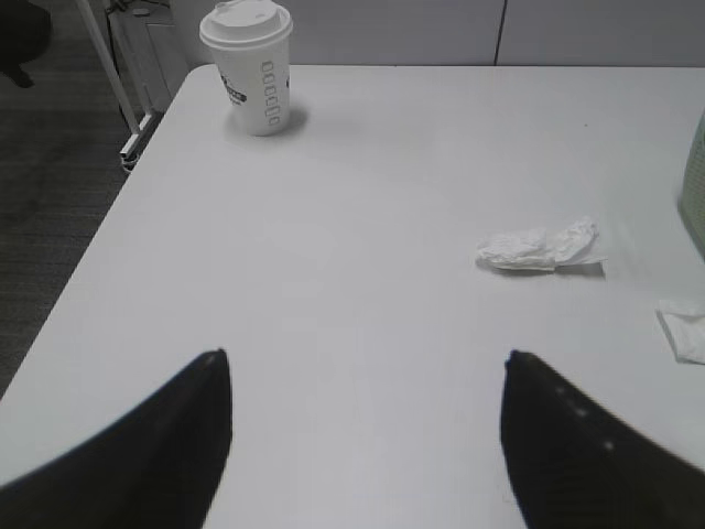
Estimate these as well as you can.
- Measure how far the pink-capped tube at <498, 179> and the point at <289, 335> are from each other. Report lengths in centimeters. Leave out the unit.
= No pink-capped tube visible
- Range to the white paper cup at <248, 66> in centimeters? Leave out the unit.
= 52
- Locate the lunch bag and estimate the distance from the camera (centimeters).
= Not found
